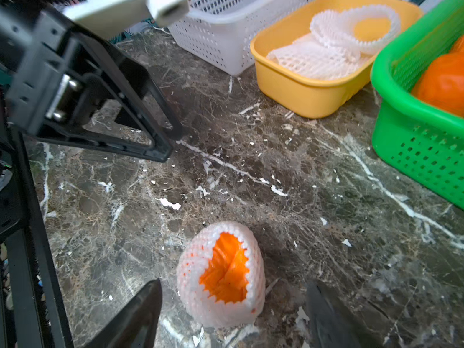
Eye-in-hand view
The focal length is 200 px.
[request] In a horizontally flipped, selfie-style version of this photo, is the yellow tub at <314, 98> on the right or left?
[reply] Left.
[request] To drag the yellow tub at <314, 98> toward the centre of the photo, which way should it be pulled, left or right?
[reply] Left.
